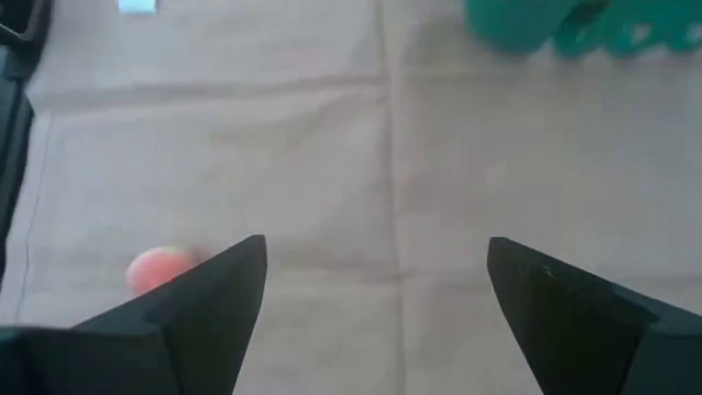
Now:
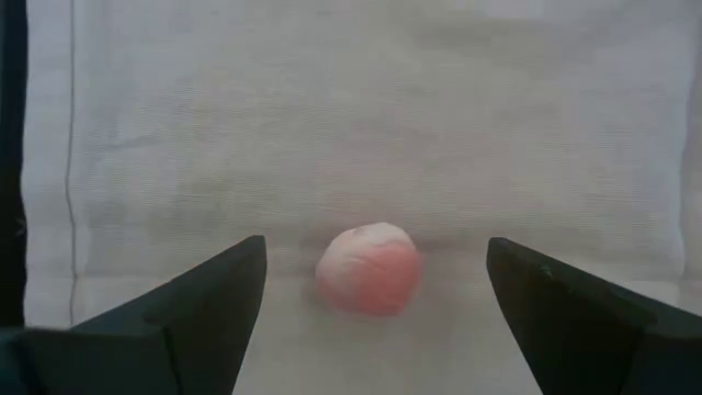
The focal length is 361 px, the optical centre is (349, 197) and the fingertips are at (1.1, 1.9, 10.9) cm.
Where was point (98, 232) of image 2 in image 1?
[41, 263]
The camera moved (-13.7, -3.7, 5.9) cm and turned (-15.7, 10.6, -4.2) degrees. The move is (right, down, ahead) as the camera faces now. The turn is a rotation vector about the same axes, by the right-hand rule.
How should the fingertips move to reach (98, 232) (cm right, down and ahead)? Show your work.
Match in image 1: (41, 263)
Lens distortion: small
Without the rotation = (41, 263) rotated by (15.7, -10.6, 4.2) degrees = (-97, 136)
Shift in x = -97 − 98 = -195 px
Pixels from centre = -97 − 349 = -446 px
Depth = (focal length × move right − pixels from centre × move ahead) / shift = (361 × (-13.7) − (-446) × 5.9) / (-195) = (-4945.7 − (-2631.4)) / (-195) = -2314.3 / (-195) = 11.9 cm
Right of the camera = (x − centre x) × depth / focal length = (98 − 349) × 11.9 / 361 = -8.3 cm
Down from the camera = (y − centre y) × depth / focal length = (232 − 197) × 11.9 / 361 = 1.2 cm
Offset = (right, down, depth) − fingertips = (-8.3, 1.2, 11.9) − (1.1, 1.9, 10.9) = (-9.4, -0.7, 1.0) cm
Between the fingers? no
